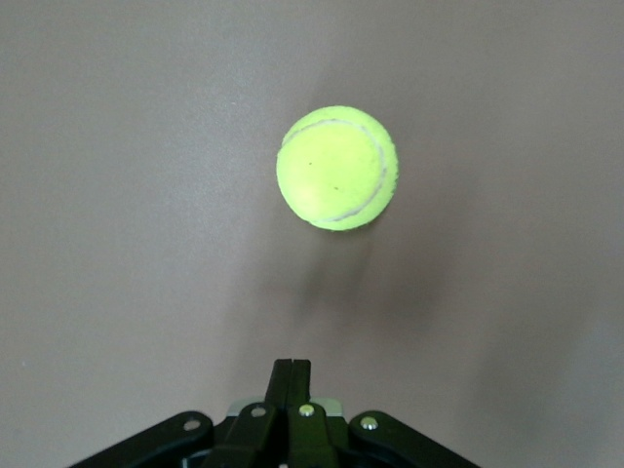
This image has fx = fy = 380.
> Which is the far one, the surface at (338, 437) or the surface at (204, 326)?
The surface at (204, 326).
> What's the distance to the surface at (557, 337) from the camera position?
0.261 meters.
> Could you check which is nearer to the camera, the surface at (459, 418) or the surface at (302, 122)?
The surface at (302, 122).
> What's the distance from my viewpoint to the surface at (208, 440)?
0.107 meters.
